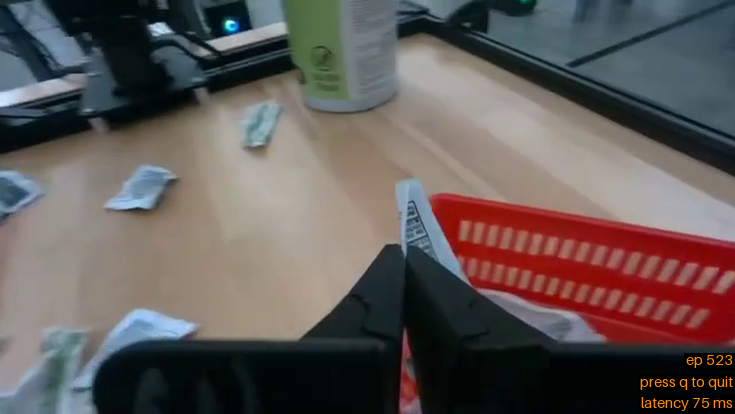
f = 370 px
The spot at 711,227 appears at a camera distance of 10.0 in.
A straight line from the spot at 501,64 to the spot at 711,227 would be 10.9 in long.
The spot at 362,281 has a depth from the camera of 3.2 in.
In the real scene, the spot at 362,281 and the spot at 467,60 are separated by 18.2 in, point to point.
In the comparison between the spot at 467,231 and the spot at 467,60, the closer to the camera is the spot at 467,231.
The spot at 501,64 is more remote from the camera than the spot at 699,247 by 11.0 in.
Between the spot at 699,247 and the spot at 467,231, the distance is 4.1 in.
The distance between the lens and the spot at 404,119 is 14.7 in.
